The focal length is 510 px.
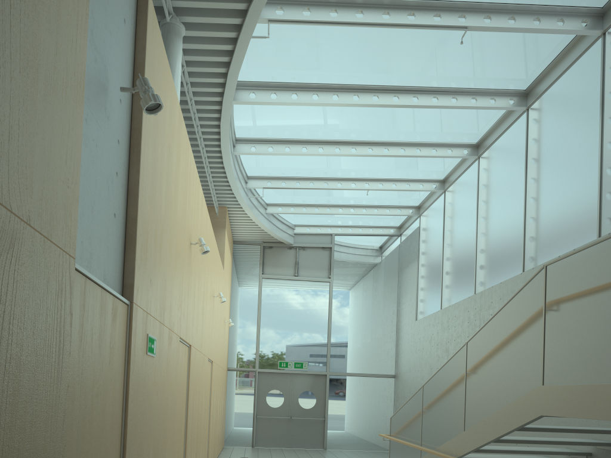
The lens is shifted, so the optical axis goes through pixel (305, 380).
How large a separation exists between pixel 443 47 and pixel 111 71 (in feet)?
17.5

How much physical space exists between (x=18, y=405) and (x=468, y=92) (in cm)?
809

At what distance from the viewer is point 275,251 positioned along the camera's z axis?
14186 mm

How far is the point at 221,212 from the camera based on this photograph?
11.1m

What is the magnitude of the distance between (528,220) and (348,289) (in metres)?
7.10

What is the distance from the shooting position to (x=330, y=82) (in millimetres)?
7259

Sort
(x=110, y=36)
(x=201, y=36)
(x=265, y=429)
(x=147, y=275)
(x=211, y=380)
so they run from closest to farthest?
(x=110, y=36) < (x=147, y=275) < (x=201, y=36) < (x=211, y=380) < (x=265, y=429)

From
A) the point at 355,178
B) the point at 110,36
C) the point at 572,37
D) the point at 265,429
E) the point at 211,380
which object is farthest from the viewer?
the point at 265,429

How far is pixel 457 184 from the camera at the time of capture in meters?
10.4

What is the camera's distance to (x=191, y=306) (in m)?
6.05

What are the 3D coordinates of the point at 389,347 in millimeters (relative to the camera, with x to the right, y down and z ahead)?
(2397, -928, 14389)

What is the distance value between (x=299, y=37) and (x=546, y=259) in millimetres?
4332

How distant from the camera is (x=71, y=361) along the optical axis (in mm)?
2296

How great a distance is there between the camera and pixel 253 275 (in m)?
14.1

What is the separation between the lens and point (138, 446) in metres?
3.58

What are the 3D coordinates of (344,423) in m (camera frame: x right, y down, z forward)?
(1.10, 1.19, 14.21)

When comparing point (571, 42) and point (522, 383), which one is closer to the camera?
point (522, 383)

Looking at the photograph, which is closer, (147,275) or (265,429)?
(147,275)

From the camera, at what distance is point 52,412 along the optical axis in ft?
6.66

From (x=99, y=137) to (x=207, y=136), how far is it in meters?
5.67

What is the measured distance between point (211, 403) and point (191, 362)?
3.17 meters

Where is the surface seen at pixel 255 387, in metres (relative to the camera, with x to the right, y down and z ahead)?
(-1.39, 0.18, 13.95)

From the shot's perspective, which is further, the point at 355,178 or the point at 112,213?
the point at 355,178
